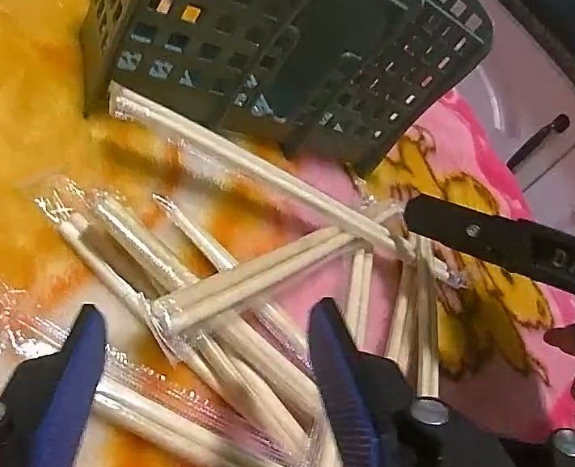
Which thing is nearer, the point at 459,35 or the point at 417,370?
the point at 417,370

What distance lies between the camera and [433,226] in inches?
8.81

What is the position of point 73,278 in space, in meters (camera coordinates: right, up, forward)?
(-0.066, -0.015, 0.145)

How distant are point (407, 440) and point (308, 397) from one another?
8.5 cm

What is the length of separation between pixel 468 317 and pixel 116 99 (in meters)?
0.228

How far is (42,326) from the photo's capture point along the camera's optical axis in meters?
0.130

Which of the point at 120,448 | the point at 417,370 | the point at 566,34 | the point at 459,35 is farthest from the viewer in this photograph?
the point at 566,34

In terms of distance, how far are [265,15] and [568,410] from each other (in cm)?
32.6

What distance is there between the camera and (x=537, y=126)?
57.8 centimetres

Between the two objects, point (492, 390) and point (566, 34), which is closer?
point (492, 390)

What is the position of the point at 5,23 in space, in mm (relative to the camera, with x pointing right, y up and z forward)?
(-127, 97, 187)

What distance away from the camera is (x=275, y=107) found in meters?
0.238

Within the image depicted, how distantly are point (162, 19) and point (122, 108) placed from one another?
3.7 cm

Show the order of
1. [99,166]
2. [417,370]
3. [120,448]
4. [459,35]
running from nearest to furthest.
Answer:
[120,448]
[99,166]
[417,370]
[459,35]

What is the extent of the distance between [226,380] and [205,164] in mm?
99

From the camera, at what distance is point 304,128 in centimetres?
24.7

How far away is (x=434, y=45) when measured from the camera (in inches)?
8.85

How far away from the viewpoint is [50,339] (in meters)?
0.129

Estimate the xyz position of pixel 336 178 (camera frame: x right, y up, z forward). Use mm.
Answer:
(27, 30, 276)

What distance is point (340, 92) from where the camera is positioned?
0.766 feet

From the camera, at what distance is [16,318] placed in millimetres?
125

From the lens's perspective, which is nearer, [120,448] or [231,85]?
[120,448]

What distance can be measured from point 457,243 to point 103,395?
0.160 metres
